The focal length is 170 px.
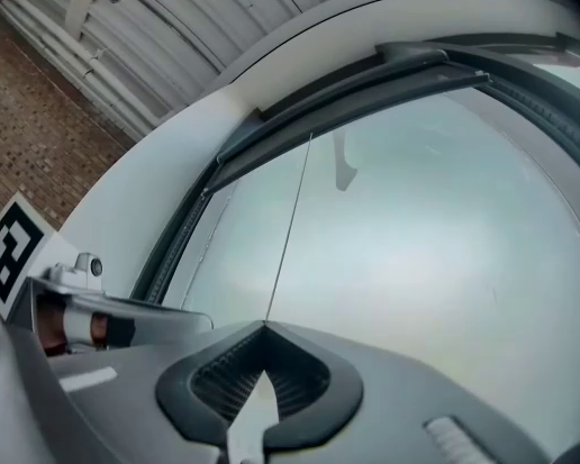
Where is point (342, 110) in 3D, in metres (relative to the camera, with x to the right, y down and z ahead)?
(0.155, -0.340, 0.420)

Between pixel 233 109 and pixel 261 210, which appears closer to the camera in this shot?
pixel 261 210

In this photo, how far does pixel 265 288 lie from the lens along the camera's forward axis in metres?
0.26

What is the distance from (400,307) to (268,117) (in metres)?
1.27

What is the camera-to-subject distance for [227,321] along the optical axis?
25.1cm

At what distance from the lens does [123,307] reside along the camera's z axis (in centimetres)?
6.6

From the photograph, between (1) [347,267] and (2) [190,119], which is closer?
(1) [347,267]

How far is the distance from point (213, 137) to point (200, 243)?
526mm

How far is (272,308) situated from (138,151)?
584 mm

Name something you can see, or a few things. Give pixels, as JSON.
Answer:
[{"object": "cord", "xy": [292, 216]}]

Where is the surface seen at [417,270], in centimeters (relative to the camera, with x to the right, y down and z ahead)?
(14.1, 4.0, 16.5)

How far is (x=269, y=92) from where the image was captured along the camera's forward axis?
0.94 m

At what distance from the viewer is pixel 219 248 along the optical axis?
15.78 inches

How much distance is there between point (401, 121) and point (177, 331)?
0.51m

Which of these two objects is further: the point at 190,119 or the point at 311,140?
the point at 190,119

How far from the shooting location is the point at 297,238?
284 millimetres

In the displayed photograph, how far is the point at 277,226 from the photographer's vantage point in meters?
0.33

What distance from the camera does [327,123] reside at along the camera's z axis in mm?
452
